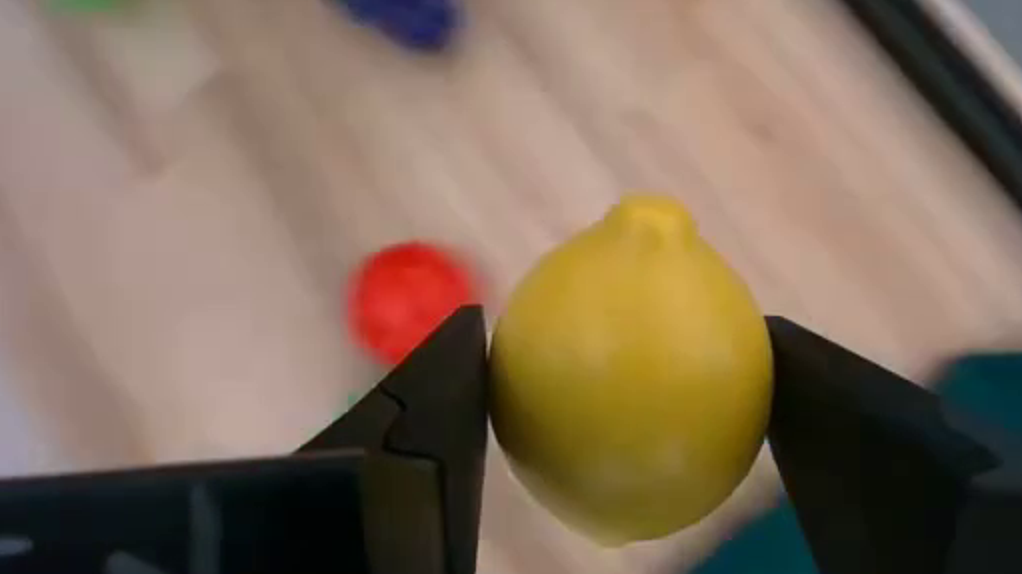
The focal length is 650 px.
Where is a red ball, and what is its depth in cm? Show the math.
Pixel: (409, 285)
Opposite edges: (352, 334), (451, 255)
Apparent span = sqrt((451 - 352)^2 + (334 - 255)^2) = 127 px
Actual span ≈ 5.3 cm
Depth = focal length * actual span / apparent span = 650 * 5.3 / 127 = 27.1 cm
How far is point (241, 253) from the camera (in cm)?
32.1
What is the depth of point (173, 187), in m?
0.329
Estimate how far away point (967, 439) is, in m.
0.068
